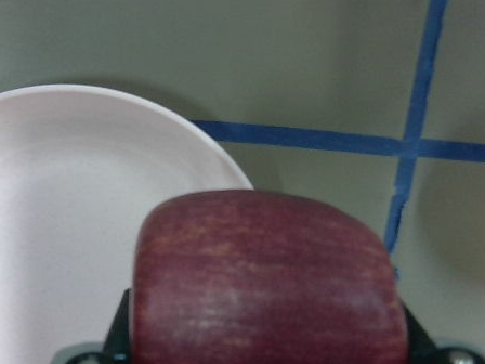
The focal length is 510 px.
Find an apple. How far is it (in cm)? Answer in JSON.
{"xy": [269, 327], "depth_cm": 10.8}
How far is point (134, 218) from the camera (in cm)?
26.1
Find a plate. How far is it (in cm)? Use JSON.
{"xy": [3, 220], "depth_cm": 25.4}
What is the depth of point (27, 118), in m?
0.232
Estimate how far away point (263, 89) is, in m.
0.257
